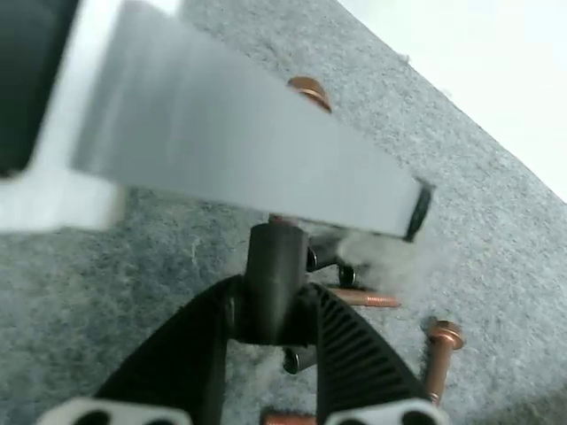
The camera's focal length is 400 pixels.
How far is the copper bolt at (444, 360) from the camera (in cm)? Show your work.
Actual size ≈ 3.9 cm
Edge pixels: (442, 393), (447, 321)
Size in the image = sqrt((447 - 442)^2 + (393 - 321)^2) = 72 px
Depth = focal length * actual size / size in the image = 400 * 3.9 / 72 = 21.7 cm
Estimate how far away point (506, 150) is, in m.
0.416
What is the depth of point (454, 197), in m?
0.332
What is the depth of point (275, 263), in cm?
10.9
